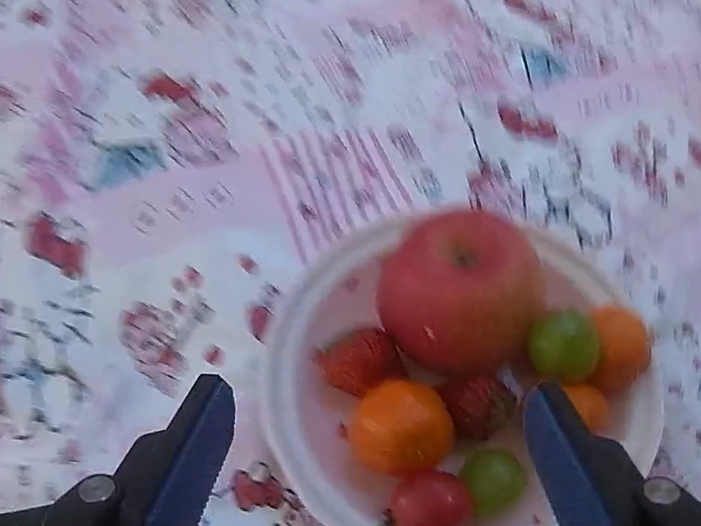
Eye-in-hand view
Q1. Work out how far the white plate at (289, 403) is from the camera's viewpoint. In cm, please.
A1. Approximately 22.6 centimeters

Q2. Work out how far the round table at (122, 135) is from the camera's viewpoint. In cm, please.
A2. Approximately 31.8 centimeters

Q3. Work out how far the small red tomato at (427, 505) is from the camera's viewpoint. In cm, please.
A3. Approximately 19.0 centimeters

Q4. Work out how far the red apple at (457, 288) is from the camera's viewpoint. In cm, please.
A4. Approximately 21.5 centimeters

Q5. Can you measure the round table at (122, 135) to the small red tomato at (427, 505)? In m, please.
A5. Approximately 0.296 meters

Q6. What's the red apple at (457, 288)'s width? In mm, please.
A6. Approximately 75 millimeters

